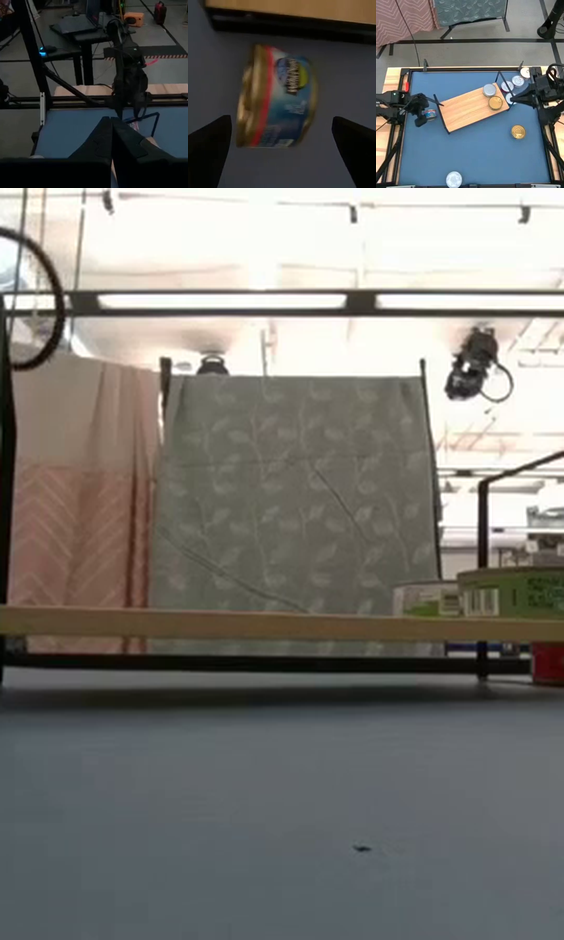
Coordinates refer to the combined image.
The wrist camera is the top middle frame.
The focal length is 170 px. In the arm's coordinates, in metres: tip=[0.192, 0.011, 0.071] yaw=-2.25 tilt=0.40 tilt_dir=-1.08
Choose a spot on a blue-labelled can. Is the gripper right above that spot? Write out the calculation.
Blue-labelled can: at (276, 102)
Going straight down, the gripper lands at: (283, 124)
Gap right in the picture ≈ -0.006 m
Gap up in the picture ≈ 0.015 m
Picture right, in the arm's axes = (cos(yaw), sin(yaw)) = (cos(-2.25), sin(-2.25)) = (-0.628, -0.778)
Picture up, in the arm's axes = (-sin(yaw), cos(yaw)) = (0.778, -0.628)
Move = gap right · picture right + gap up · picture up = -0.006 · (-0.628, -0.778) + 0.015 · (0.778, -0.628) = (0.015, -0.005) m
Target = tip + move = (0.192, 0.011) + (0.015, -0.005) = (0.207, 0.006) m
Distance to move = √(0.015² + (-0.005)²) = 0.016 m
Lined up (within 0.02 m)? 0.016 < 0.02, so yes
